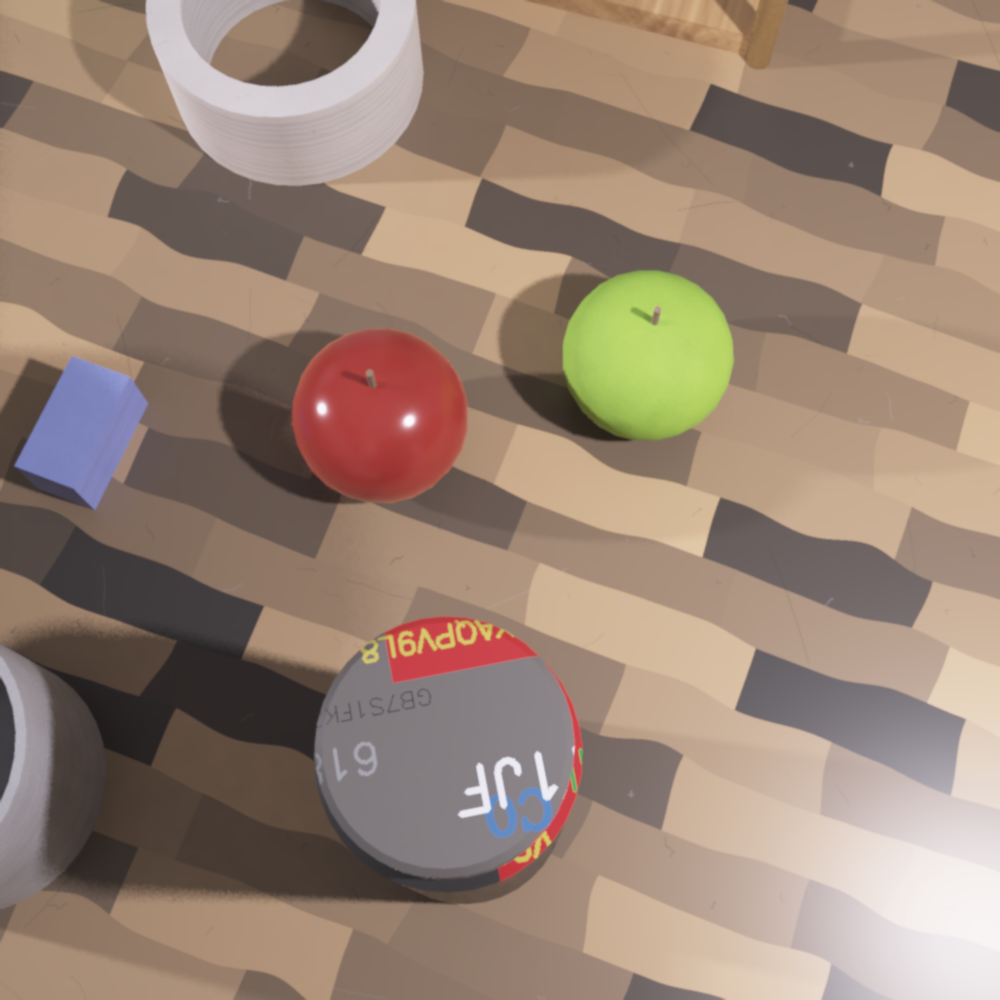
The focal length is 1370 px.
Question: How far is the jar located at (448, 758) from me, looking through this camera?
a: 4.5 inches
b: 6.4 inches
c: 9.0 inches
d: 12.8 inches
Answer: d

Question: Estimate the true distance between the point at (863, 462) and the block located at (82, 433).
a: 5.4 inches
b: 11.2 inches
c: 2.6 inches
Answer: b

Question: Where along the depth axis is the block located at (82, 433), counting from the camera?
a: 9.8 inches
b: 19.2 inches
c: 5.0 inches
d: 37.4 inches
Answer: b

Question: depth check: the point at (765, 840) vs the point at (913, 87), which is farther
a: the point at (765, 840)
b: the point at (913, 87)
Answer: b

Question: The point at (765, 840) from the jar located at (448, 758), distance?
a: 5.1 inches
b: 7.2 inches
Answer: b

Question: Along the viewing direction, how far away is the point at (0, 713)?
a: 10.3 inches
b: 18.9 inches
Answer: b

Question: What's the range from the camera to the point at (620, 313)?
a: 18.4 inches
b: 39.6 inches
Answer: a

